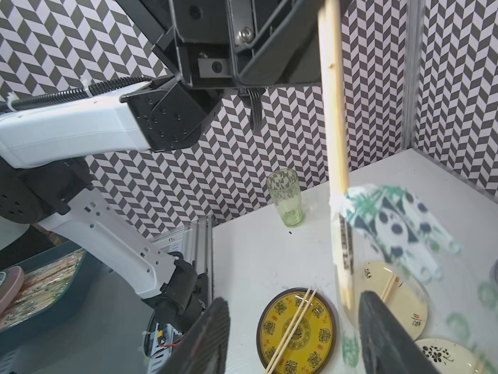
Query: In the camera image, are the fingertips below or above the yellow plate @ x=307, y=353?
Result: The fingertips appear above the yellow plate @ x=307, y=353 in the camera image.
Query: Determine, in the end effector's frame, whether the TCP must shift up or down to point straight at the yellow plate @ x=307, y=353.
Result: Move down.
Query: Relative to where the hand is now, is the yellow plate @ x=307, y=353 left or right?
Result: The answer is right.
